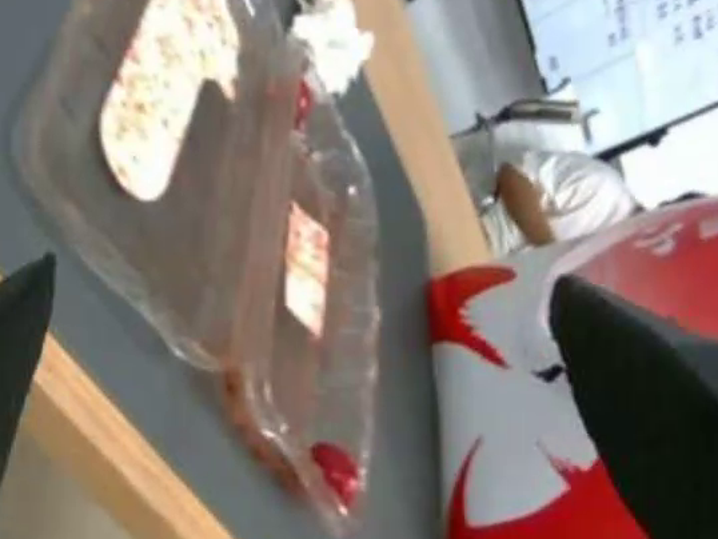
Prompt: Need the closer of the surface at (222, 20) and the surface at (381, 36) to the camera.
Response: the surface at (222, 20)

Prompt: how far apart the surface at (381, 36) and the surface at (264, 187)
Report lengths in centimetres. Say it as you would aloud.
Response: forty centimetres

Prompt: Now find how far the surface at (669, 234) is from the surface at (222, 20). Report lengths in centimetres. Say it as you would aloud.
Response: thirty-two centimetres

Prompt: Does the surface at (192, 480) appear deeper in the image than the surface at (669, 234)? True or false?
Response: false

